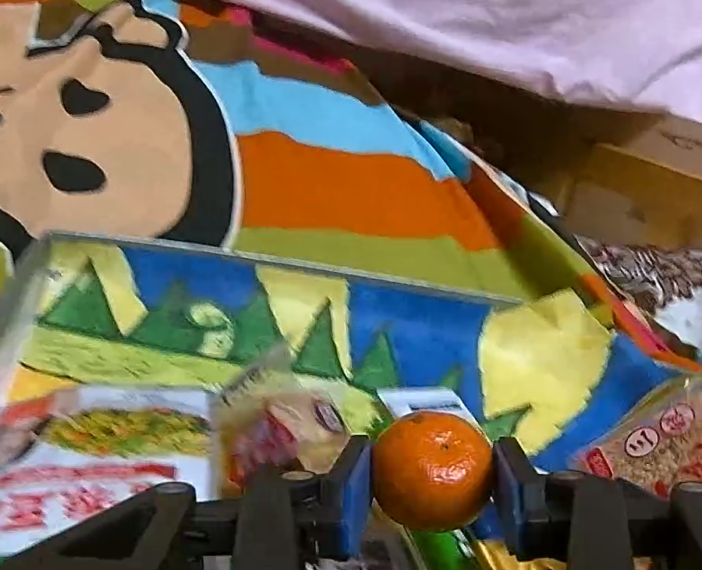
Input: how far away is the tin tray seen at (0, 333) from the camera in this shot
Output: 21.6 centimetres.
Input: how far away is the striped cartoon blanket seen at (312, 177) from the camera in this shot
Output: 42.9 centimetres.
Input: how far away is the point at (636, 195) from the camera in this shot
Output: 63.4 centimetres.
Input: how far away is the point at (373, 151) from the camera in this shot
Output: 47.9 centimetres.
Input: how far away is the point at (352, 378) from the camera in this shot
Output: 29.9 centimetres.
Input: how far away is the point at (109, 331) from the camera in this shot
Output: 27.3 centimetres.
